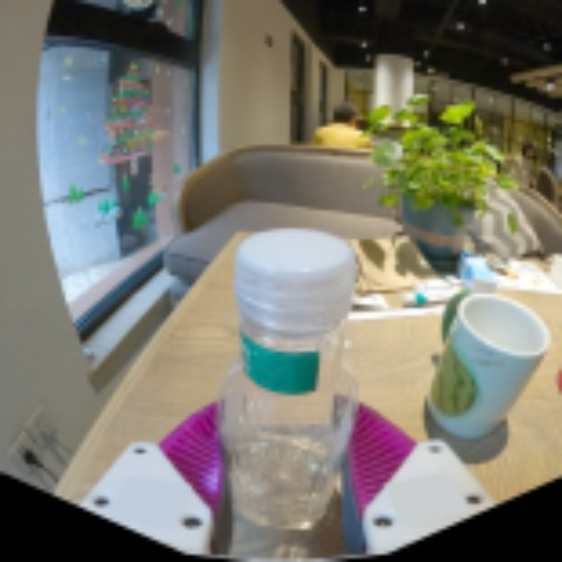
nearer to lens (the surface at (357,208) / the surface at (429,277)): The surface at (429,277)
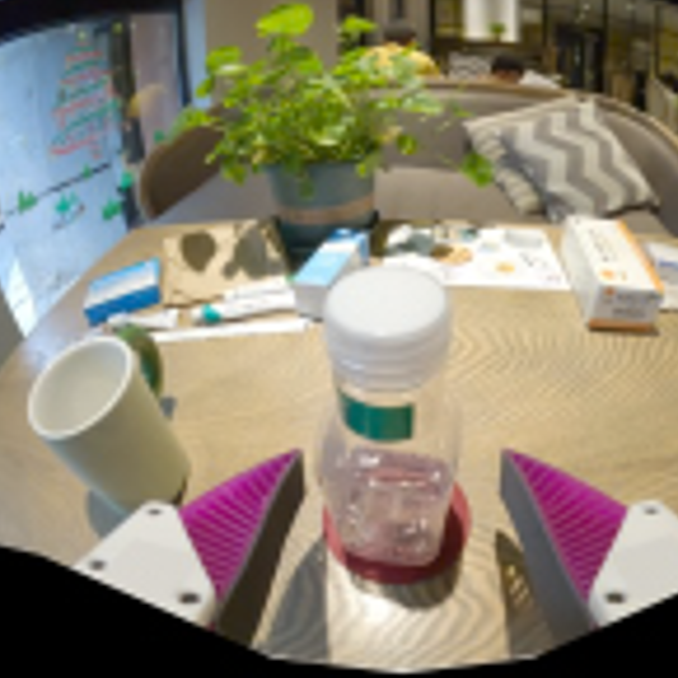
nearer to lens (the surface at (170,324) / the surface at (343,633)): The surface at (343,633)
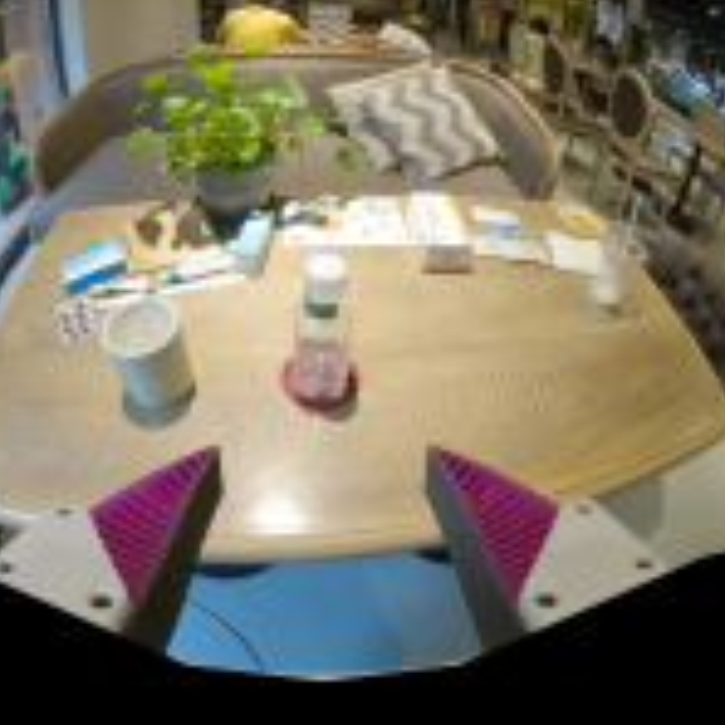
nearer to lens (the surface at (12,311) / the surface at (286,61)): The surface at (12,311)
